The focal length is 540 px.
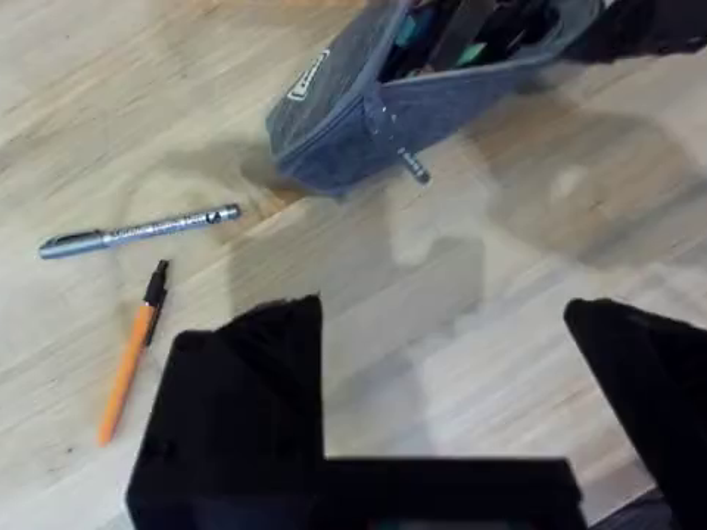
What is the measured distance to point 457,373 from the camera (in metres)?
0.43

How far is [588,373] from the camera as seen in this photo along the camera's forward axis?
17.61 inches

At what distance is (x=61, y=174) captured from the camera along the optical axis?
0.37 metres

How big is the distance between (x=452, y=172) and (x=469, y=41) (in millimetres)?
92

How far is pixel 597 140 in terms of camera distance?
0.43 m

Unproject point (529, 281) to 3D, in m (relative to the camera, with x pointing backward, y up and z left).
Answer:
(-0.432, -0.013, -0.139)

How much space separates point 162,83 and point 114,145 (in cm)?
5.6

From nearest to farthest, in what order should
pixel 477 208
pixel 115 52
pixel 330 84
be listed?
1. pixel 330 84
2. pixel 115 52
3. pixel 477 208

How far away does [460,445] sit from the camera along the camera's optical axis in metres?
0.44

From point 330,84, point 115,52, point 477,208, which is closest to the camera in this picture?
point 330,84

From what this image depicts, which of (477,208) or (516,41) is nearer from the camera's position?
(516,41)

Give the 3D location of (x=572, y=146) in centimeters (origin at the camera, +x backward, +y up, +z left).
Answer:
(-42.7, 9.2, -16.9)

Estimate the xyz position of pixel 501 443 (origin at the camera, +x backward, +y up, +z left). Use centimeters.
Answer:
(-44.2, -14.5, -12.0)

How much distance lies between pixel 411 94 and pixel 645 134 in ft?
0.74

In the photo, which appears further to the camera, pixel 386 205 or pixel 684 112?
pixel 684 112

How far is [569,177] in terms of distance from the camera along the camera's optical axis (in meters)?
0.43

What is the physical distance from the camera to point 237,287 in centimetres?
39.8

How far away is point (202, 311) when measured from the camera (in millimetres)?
396

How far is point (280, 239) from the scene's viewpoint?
0.40 m

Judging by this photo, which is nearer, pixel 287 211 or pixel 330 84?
pixel 330 84

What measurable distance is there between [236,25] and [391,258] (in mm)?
203

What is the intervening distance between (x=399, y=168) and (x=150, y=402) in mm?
258

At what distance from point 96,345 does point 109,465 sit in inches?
3.69
